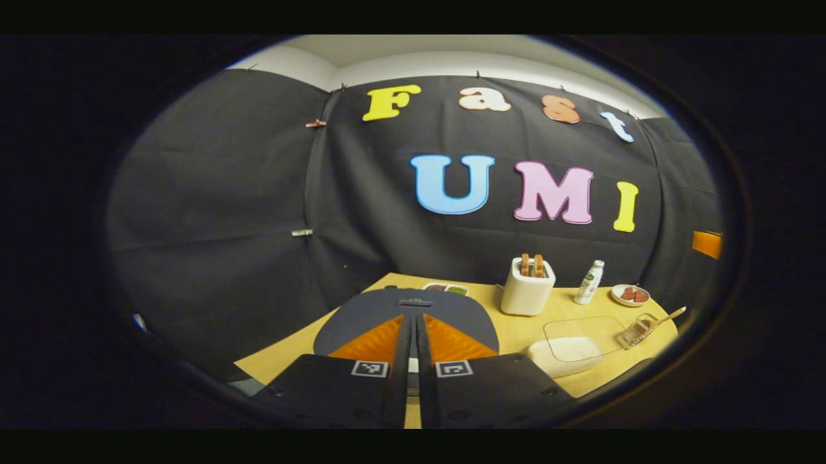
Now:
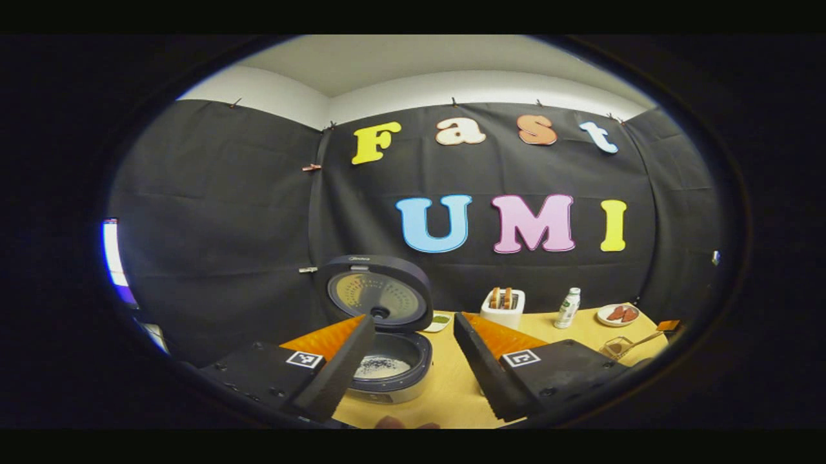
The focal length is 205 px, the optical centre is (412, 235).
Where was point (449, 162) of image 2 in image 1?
[472, 124]
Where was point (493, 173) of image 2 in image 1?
[517, 139]
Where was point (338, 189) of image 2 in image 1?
[344, 144]
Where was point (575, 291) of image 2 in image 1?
[599, 264]
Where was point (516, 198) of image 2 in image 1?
[540, 165]
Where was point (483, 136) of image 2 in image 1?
[508, 106]
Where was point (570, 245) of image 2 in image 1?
[588, 218]
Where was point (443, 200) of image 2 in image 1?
[463, 159]
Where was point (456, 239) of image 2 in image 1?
[475, 200]
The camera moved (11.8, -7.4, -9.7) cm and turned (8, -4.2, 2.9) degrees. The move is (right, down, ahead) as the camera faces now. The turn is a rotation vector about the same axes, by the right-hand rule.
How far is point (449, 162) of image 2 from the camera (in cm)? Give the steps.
Same point in image 1: (472, 124)
Lens distortion: too large to triangulate
Depth by eye ≈ 89.6 cm
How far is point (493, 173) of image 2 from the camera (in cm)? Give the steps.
Same point in image 1: (517, 139)
Lens distortion: too large to triangulate
Depth by eye ≈ 83.0 cm
